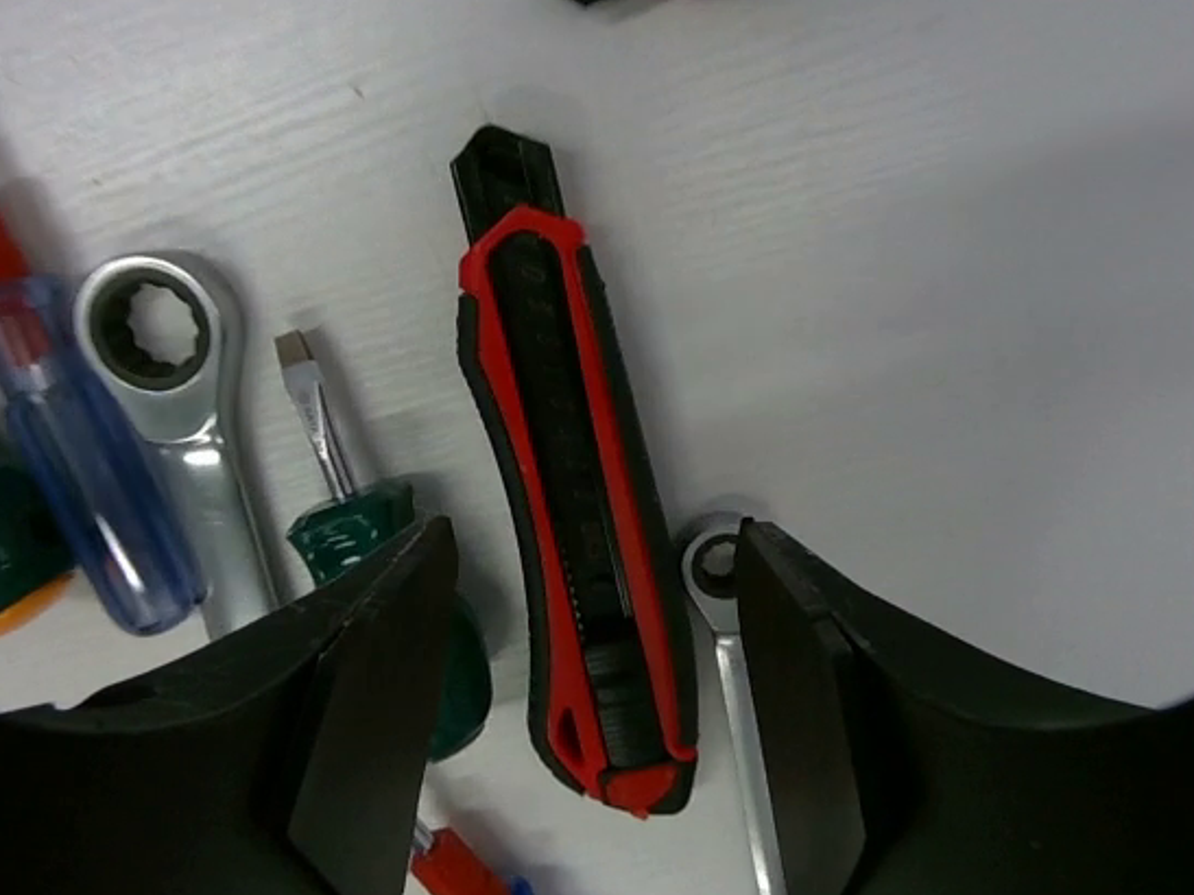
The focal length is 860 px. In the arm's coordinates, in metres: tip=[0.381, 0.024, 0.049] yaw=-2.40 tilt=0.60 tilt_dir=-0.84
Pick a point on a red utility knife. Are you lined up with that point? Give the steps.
Red utility knife: pixel (575, 511)
Where the gripper would land, going straight down: (591, 488)
Error right in the image ≈ -0.003 m
Error up in the image ≈ -0.005 m
Image right, in the arm's axes = (cos(yaw), sin(yaw)) = (cos(-2.40), sin(-2.40)) = (-0.737, -0.675)
Image up, in the arm's axes = (-sin(yaw), cos(yaw)) = (0.675, -0.737)
Move = error right * image right + error up * image up = -0.003 * (-0.737, -0.675) + (-0.005) * (0.675, -0.737) = (-0.001, 0.006) m
New position = tip + move = (0.381, 0.024) + (-0.001, 0.006) = (0.380, 0.030) m
Length of the move = sqrt((-0.001)^2 + 0.006^2) = 0.006 m
Lined up (within 0.02 m)? 0.006 < 0.02, so yes
